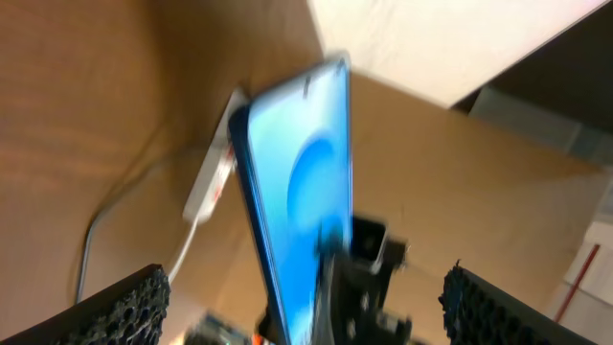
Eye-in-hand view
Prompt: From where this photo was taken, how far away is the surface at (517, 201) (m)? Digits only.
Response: 0.753

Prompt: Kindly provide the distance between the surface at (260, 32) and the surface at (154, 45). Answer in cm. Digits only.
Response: 20.8

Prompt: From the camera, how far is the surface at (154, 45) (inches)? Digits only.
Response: 11.0

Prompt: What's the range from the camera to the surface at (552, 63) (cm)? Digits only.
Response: 59.9

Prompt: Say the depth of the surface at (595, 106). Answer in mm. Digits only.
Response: 691

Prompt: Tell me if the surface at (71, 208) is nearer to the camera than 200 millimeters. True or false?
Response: false

